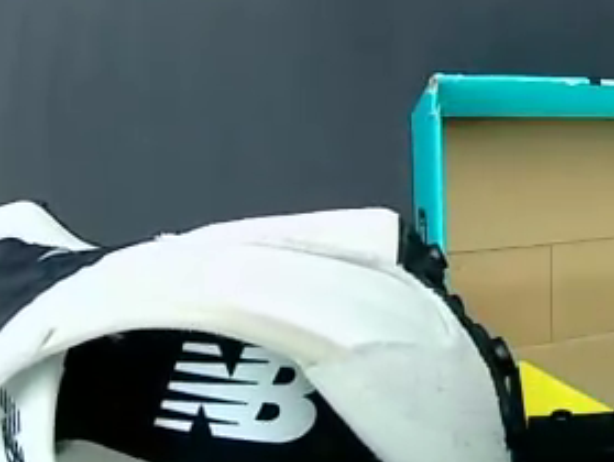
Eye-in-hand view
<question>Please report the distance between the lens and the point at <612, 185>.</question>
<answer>16.3 in</answer>
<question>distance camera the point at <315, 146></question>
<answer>18.3 in</answer>
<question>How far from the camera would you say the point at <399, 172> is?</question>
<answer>17.9 in</answer>
